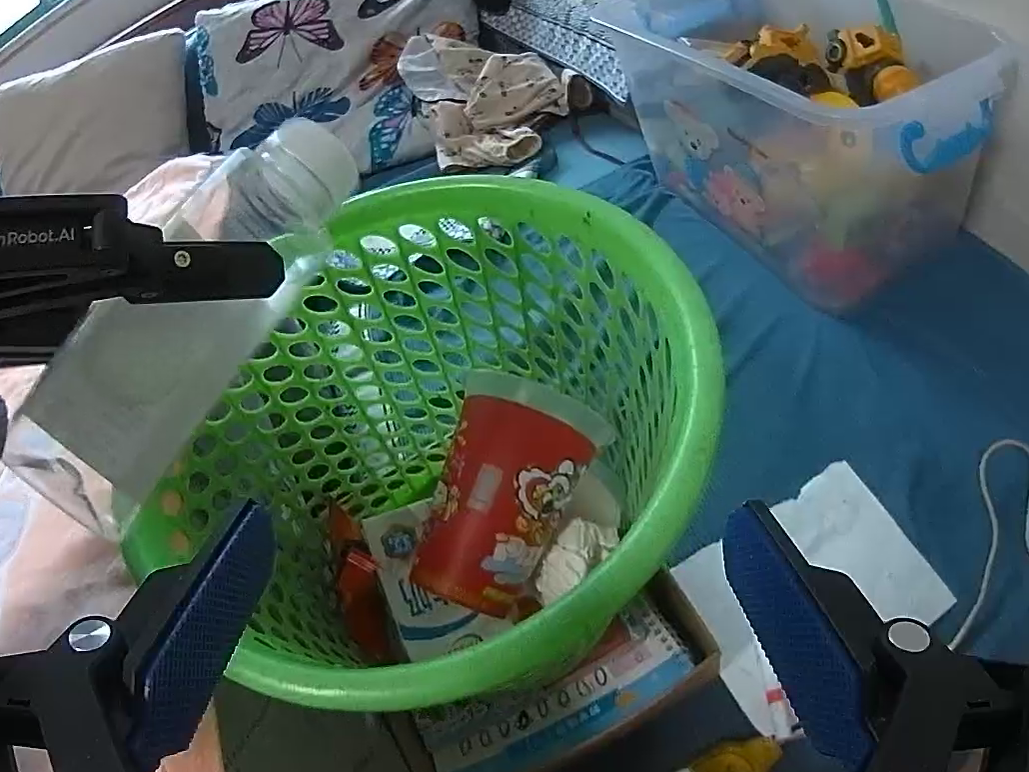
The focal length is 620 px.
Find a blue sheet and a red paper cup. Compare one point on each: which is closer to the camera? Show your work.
Blue sheet: at (962, 354), depth ≈ 48.6 cm
Red paper cup: at (523, 444), depth ≈ 31.1 cm
Compare the depths: 31.1 < 48.6
Answer: red paper cup
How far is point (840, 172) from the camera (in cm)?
47.2
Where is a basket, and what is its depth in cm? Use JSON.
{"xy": [441, 282], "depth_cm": 36.9}
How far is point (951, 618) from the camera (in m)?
0.340
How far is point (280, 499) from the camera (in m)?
0.352
